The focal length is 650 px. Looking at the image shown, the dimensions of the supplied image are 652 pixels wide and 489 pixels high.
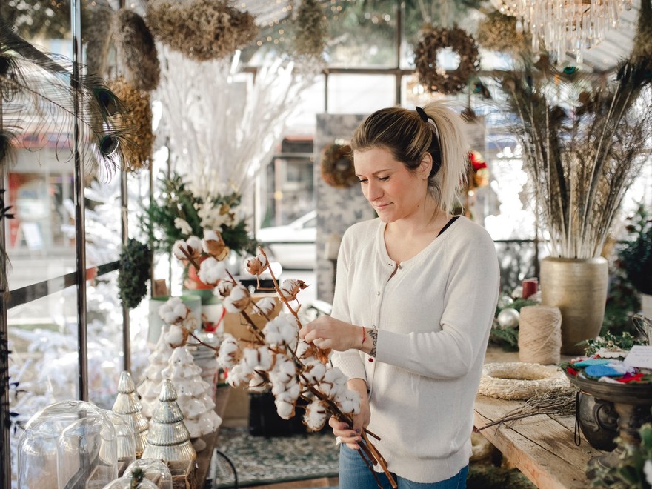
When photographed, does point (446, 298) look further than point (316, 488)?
No

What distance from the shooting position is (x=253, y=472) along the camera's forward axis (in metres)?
3.79

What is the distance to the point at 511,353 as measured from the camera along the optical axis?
2756 millimetres

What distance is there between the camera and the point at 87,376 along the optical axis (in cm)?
273

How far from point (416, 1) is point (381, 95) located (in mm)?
1032

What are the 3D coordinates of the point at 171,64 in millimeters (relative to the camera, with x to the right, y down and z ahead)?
(-1066, -1241, 4480)

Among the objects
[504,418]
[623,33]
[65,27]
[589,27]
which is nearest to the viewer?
[504,418]

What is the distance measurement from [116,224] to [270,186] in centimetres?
386

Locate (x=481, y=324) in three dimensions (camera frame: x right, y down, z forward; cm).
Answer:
(35, 18, 146)

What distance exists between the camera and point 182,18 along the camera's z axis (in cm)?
314

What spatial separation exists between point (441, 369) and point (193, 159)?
326 cm

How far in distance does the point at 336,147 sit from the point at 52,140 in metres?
4.98

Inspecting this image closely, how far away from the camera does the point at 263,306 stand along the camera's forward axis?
106cm

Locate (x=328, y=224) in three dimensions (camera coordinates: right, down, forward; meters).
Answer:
(0.03, -0.21, 6.71)

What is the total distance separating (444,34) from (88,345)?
12.6 ft

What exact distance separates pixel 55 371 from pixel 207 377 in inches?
26.8

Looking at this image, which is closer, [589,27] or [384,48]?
[589,27]

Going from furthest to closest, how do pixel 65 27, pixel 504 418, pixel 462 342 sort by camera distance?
pixel 65 27
pixel 504 418
pixel 462 342

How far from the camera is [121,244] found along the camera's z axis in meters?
3.40

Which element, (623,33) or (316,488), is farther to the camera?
(623,33)

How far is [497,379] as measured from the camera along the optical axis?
2.12 meters

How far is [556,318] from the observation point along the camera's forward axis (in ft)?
8.06

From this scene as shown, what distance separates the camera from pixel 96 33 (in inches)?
112
